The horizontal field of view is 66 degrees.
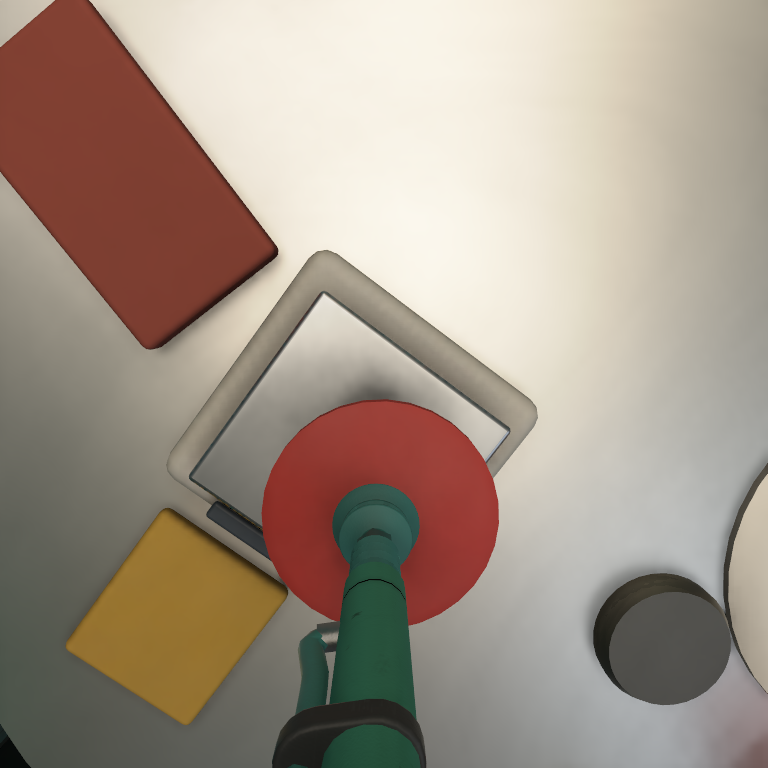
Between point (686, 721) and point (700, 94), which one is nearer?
point (700, 94)

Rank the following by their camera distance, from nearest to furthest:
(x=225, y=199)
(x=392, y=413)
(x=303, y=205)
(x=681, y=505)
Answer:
(x=392, y=413) → (x=225, y=199) → (x=303, y=205) → (x=681, y=505)

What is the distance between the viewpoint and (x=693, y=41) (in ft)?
1.141

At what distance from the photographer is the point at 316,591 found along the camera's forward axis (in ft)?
0.734

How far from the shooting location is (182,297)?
0.344 m

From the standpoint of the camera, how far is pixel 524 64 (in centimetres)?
34.9

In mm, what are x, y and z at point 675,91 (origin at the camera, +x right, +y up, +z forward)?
(175, 175, 352)

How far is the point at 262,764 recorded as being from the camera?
412mm

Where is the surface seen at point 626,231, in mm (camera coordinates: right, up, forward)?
(150, 94, 363)

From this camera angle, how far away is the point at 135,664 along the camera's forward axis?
0.387m

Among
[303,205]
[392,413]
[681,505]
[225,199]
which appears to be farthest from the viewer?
[681,505]

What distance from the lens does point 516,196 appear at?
0.359 metres

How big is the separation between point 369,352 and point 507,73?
0.189 meters

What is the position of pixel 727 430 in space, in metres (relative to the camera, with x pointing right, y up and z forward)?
(0.223, -0.030, 0.382)

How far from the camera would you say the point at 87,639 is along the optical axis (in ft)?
1.262

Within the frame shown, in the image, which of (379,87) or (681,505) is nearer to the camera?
(379,87)

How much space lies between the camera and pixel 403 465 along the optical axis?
21.7 cm

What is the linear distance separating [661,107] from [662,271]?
0.097 m

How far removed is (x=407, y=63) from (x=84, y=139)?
0.191 meters

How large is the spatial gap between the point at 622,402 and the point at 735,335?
0.269 feet

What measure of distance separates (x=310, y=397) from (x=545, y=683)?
265mm

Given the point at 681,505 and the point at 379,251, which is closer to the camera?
the point at 379,251

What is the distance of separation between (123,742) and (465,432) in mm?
329
